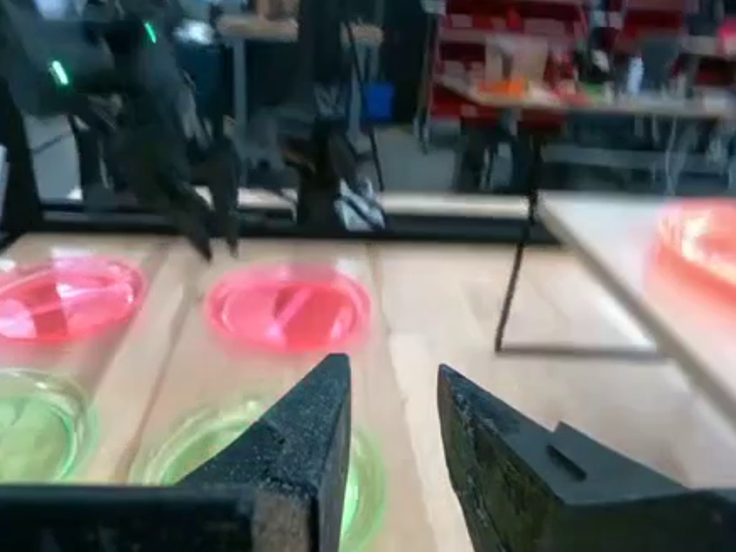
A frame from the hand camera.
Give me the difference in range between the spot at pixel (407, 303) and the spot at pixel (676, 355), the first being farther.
11.9 inches.
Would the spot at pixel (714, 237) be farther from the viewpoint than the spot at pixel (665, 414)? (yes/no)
No.
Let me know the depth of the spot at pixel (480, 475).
3.2 inches.
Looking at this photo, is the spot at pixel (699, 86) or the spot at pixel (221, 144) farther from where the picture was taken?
The spot at pixel (699, 86).
